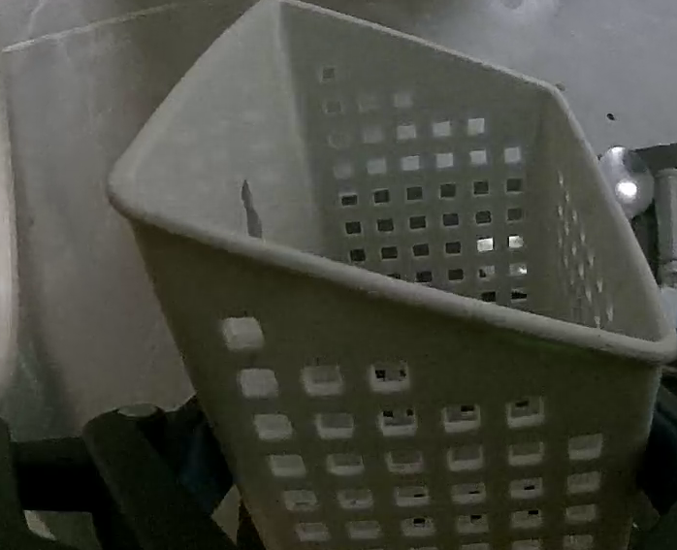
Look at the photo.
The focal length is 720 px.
Can you tell me whether the spot at pixel (580,536) or the spot at pixel (659,224) is closer to the camera?
=> the spot at pixel (580,536)
Please tell me the depth of the spot at pixel (552,146) as seen from the camera. I need it in m.
=> 0.182 m
please estimate depth for the spot at pixel (536,475)
I need it in m.
=> 0.108 m
